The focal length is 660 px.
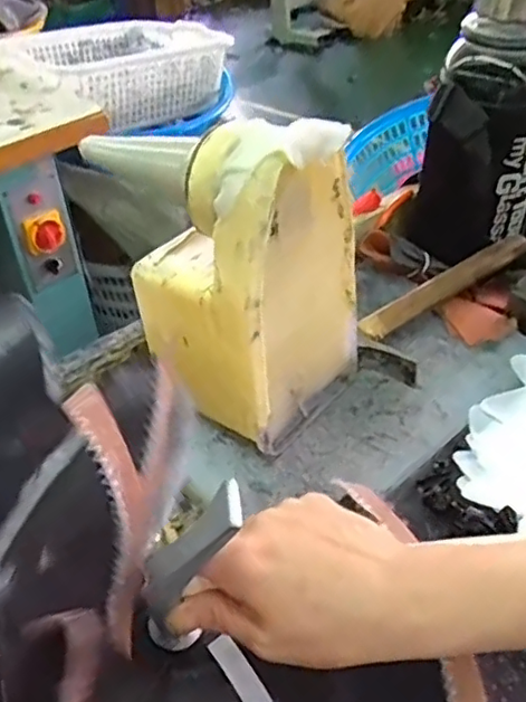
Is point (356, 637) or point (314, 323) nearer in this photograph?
point (356, 637)

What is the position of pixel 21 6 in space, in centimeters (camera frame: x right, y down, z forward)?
(-89.5, -127.2, 250.1)

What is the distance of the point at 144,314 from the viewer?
1.517ft

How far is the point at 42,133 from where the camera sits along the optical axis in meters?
1.095

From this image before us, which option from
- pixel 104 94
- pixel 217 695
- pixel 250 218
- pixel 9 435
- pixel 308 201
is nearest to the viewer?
pixel 9 435

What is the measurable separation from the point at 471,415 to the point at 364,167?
2.764ft

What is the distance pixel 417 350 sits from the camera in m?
0.543

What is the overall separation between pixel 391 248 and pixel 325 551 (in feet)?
1.222

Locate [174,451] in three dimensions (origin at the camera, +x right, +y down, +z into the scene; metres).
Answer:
(-0.049, 0.055, 0.359)

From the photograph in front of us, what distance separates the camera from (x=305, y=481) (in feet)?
1.456

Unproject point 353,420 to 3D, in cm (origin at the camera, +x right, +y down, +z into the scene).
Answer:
(6.7, 5.2, 48.6)

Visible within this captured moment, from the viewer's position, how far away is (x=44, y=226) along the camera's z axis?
1.173 meters

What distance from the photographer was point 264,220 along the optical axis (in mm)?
361

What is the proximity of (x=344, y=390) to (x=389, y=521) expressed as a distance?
145 millimetres

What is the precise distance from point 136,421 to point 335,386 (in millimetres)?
203

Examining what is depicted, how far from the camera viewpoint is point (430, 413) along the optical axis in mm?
488

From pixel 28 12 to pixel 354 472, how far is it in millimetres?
2655

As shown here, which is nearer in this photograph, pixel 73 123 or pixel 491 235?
pixel 491 235

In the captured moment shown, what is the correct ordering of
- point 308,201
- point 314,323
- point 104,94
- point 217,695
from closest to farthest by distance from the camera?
point 217,695 → point 308,201 → point 314,323 → point 104,94

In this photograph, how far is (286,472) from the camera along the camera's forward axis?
0.449 metres

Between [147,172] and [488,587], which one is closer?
[488,587]

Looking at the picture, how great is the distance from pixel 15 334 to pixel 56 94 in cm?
107.0

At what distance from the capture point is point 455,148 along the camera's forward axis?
1.865 feet
